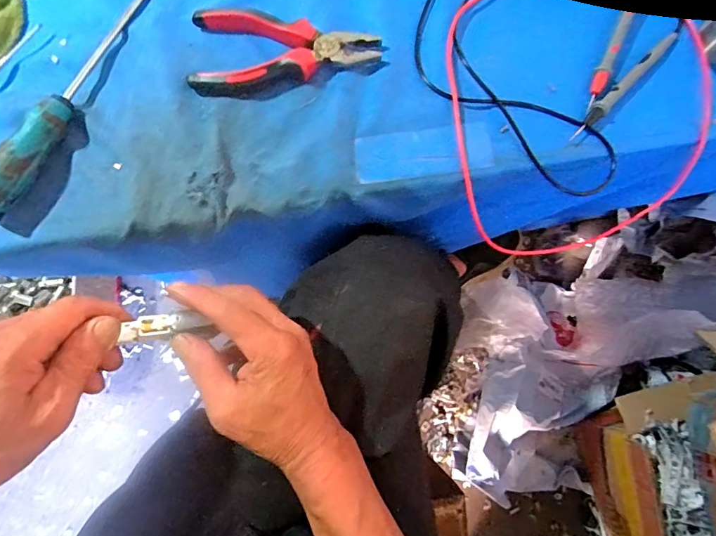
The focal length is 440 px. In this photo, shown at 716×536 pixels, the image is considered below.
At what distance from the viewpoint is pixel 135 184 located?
1.147ft

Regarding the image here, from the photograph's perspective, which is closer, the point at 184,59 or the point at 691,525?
the point at 184,59

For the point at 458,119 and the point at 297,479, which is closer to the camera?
the point at 297,479

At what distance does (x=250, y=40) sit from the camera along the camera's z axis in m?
0.38

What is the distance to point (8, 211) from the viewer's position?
340 millimetres

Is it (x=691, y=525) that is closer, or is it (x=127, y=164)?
(x=127, y=164)

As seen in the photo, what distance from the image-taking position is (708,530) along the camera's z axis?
63.8 centimetres

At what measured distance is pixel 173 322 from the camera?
0.31m

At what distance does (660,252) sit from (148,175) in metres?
0.85

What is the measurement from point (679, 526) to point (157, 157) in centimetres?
86.7

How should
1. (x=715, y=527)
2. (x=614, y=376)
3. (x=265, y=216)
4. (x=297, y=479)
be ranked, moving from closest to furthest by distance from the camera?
(x=297, y=479), (x=265, y=216), (x=715, y=527), (x=614, y=376)

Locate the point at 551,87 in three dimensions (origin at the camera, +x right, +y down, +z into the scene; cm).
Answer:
(16.7, -15.6, 37.7)

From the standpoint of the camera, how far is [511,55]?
1.260 feet

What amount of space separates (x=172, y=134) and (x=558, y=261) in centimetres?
86.6

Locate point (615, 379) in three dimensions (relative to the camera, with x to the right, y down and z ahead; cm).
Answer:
(50.4, 21.9, 86.1)

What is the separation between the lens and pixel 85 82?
0.36 metres

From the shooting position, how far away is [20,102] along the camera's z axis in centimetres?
35.0

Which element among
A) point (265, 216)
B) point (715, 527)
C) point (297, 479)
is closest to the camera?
point (297, 479)

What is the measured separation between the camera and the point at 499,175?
0.37 m

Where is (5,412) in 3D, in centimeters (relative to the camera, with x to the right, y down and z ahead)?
(-18.7, 7.7, 23.2)

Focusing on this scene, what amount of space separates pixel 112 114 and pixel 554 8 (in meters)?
0.39

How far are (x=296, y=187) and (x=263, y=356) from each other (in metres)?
0.14

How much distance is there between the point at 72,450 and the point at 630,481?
103.8cm
